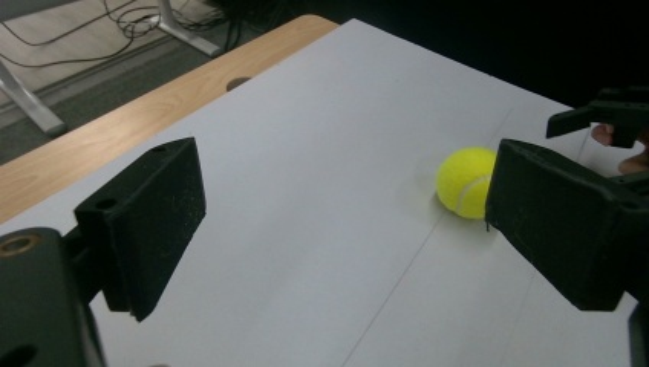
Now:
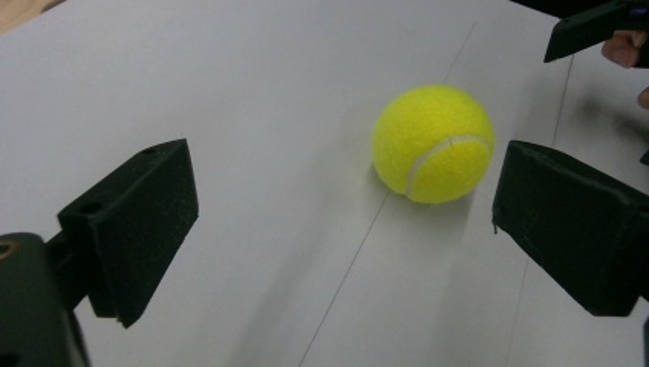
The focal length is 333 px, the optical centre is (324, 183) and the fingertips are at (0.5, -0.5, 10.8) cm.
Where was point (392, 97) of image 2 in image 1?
[449, 154]
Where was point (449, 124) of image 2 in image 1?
[484, 168]
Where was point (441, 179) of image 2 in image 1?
[479, 199]
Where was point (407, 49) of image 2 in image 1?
[461, 124]
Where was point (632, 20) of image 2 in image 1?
[603, 117]
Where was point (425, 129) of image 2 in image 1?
[471, 170]
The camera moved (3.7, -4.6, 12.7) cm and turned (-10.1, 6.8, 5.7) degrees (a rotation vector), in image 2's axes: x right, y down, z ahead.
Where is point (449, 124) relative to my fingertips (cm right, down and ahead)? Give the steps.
In image 1: (484, 168)
Lens distortion: small
Corrected for the turn = (484, 168) rotated by (10.1, -6.8, -5.7) degrees = (436, 97)
Disparity in y = 97 − 124 = -27 px
Pixels from centre = 97 − 183 = -86 px
Depth = (focal length × move down − pixels from centre × move ahead) / disparity = (333 × (-4.6) − (-86) × 12.7) / (-27) = (-1531.8 − (-1092.2)) / (-27) = -439.6 / (-27) = 16.3 cm
Right of the camera = (x − centre x) × depth / focal length = (449 − 324) × 16.3 / 333 = 6.1 cm
Down from the camera = (y − centre y) × depth / focal length = (124 − 183) × 16.3 / 333 = -2.9 cm
From the fingertips = (right, down, depth) − fingertips = (6.1, -2.9, 16.3) − (0.5, -0.5, 10.8) = (5.6, -2.4, 5.5) cm
Would the fingertips close on that exact spot? no
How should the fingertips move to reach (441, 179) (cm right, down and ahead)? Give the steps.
In image 1: (479, 199)
Lens distortion: small
Corrected for the turn = (479, 199) rotated by (10.1, -6.8, -5.7) degrees = (432, 128)
Disparity in y = 128 − 179 = -51 px
Pixels from centre = 128 − 183 = -55 px
Depth = (focal length × move down − pixels from centre × move ahead) / disparity = (333 × (-4.6) − (-55) × 12.7) / (-51) = (-1531.8 − (-698.5)) / (-51) = -833.3 / (-51) = 16.3 cm
Right of the camera = (x − centre x) × depth / focal length = (441 − 324) × 16.3 / 333 = 5.7 cm
Down from the camera = (y − centre y) × depth / focal length = (179 − 183) × 16.3 / 333 = -0.2 cm
From the fingertips = (right, down, depth) − fingertips = (5.7, -0.2, 16.3) − (0.5, -0.5, 10.8) = (5.2, 0.3, 5.5) cm
Would the fingertips close on that exact spot? no
